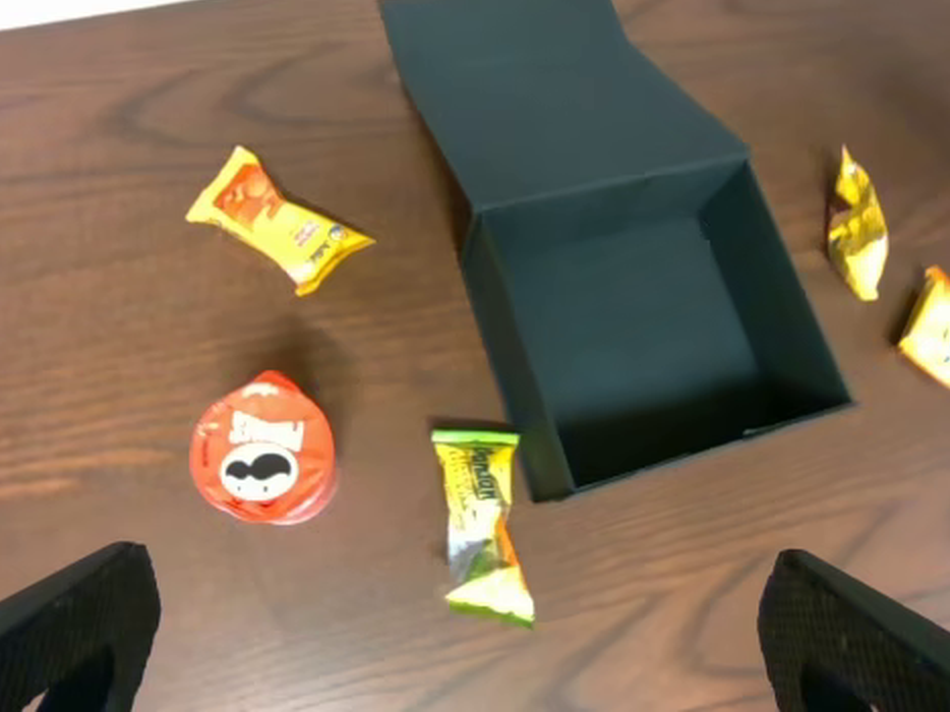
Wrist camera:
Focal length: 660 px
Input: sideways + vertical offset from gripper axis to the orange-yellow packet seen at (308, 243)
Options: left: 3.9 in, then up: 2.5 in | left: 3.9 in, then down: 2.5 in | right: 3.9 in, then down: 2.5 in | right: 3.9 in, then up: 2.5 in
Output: left: 3.9 in, then down: 2.5 in
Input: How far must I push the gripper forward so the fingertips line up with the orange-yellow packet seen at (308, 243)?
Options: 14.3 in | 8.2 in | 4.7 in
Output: 14.3 in
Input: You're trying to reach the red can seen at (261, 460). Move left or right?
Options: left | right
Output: left
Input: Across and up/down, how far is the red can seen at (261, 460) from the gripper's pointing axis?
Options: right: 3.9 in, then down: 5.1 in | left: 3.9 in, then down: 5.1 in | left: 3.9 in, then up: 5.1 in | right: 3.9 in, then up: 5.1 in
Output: left: 3.9 in, then down: 5.1 in
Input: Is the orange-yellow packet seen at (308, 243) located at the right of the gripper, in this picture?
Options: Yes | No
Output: No
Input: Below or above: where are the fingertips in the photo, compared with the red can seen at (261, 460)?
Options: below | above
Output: below
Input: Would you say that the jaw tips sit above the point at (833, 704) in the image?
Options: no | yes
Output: yes
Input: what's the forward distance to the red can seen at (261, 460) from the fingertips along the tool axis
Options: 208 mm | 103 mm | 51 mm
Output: 208 mm
